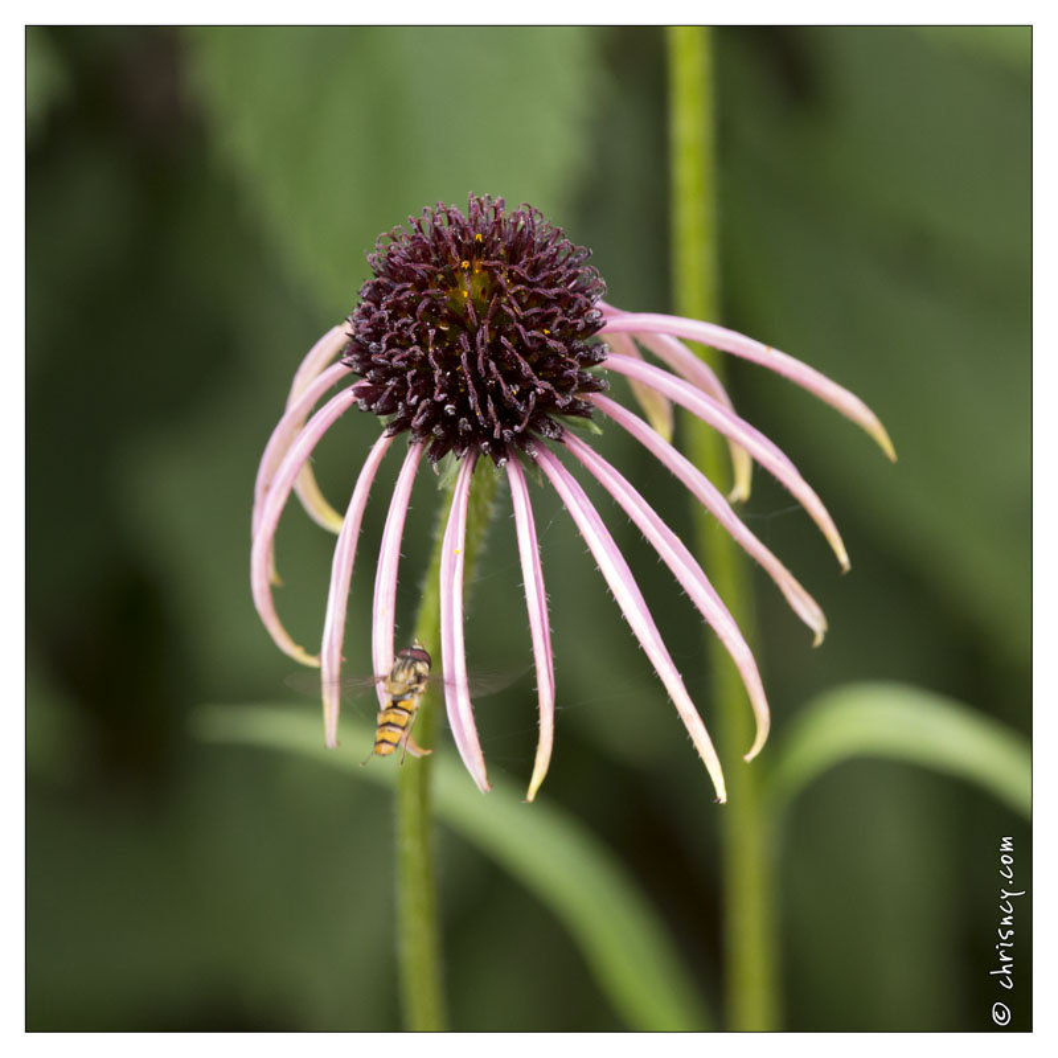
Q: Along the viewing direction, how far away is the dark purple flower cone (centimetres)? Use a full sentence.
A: As far as I can tell, the dark purple flower cone is 18.5 cm from the camera.
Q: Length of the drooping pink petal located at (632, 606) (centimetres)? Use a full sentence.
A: Along its longest axis, the drooping pink petal located at (632, 606) measures 3.5 cm.
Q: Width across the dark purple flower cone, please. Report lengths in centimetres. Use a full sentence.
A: The dark purple flower cone is approximately 2.5 cm in width.
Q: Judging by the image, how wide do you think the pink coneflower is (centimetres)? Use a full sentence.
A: Side to side, the width of the pink coneflower is about 5.4 cm.
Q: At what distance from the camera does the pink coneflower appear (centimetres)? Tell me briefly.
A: The pink coneflower is at a depth of 18.0 cm.
